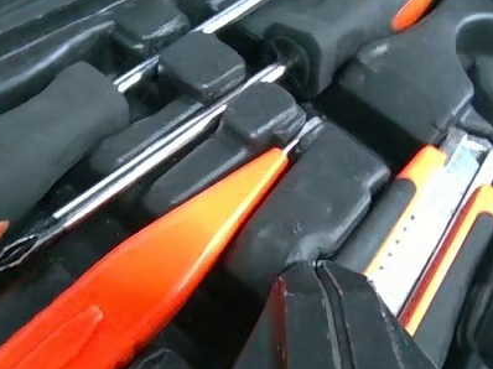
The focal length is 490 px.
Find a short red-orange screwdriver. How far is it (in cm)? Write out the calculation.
Position in the image: (128, 315)
Edges: (63, 295), (127, 362)
Size in the image = √((127 - 63)² + (362 - 295)²) = 93 px
Actual size ≈ 1.7 cm
Distance = focal length · actual size / size in the image = 490 · 1.7 / 93 = 9.0 cm
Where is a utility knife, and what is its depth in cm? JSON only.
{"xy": [439, 222], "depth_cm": 11.7}
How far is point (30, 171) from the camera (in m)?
0.093
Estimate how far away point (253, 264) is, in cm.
9.9
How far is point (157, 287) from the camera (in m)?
0.090
